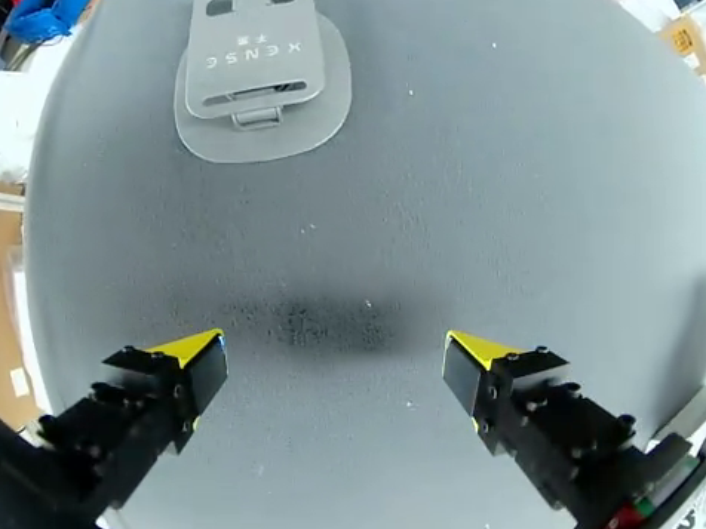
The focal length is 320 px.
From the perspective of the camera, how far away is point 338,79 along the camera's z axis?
4.75 inches

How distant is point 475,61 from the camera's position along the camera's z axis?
0.414 feet

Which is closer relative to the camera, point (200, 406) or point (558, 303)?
point (200, 406)

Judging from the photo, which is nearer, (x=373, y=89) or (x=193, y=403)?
(x=193, y=403)

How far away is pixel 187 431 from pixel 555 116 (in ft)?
0.699

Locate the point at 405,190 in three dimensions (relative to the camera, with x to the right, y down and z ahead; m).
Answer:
(0.022, -0.031, 0.127)

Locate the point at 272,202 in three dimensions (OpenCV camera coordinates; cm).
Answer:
(-3.3, -2.5, 12.2)

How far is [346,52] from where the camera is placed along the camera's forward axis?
0.394ft

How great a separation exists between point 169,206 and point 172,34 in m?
0.095

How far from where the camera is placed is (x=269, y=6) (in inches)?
3.90

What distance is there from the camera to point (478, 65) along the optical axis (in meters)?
0.127

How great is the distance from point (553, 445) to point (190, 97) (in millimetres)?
156

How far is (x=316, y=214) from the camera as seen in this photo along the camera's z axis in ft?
0.408

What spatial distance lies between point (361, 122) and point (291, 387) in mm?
119

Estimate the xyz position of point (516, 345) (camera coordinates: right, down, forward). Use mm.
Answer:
(82, 43, 138)

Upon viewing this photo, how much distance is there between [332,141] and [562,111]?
134 millimetres

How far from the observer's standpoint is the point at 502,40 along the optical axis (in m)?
0.127

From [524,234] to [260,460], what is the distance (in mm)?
169

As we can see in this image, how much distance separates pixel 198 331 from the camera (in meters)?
0.122

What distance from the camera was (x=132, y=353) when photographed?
0.069m

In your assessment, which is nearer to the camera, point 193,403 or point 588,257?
point 193,403
